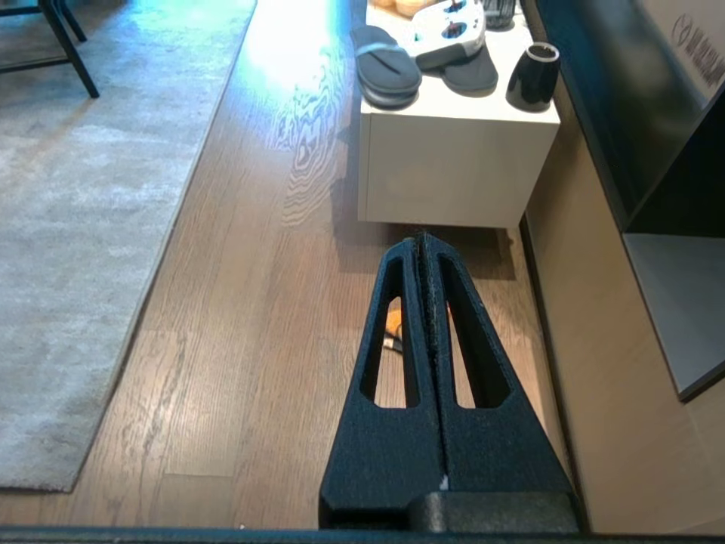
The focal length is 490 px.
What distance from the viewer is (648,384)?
69.9 cm

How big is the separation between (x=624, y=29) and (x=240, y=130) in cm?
107.4

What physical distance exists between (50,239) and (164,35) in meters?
1.00

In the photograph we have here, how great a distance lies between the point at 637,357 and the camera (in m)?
0.73

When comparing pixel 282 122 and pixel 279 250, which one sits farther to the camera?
pixel 282 122

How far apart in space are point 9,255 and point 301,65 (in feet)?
3.57

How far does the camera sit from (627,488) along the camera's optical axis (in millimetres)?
736

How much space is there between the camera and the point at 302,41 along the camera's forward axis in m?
1.83

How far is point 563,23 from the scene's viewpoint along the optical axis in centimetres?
104.6

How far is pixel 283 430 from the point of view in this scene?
94.8 cm

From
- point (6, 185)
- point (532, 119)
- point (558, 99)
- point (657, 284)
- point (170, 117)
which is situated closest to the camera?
point (657, 284)

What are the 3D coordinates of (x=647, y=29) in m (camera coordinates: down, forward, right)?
(-0.382, 0.741, 0.448)

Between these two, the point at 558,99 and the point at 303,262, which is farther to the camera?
the point at 303,262

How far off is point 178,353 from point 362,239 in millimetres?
511

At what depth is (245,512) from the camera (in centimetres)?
86.1

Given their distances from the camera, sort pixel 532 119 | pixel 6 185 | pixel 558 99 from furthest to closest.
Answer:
pixel 6 185 > pixel 558 99 > pixel 532 119

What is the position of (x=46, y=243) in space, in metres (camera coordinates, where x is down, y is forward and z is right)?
(-0.069, 1.203, -0.774)

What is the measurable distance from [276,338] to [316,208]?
1.326 ft

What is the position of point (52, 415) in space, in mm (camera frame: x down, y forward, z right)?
(276, 941, -596)

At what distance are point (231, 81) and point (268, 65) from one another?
0.16 meters

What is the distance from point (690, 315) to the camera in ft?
2.27

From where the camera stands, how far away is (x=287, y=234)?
49.26 inches
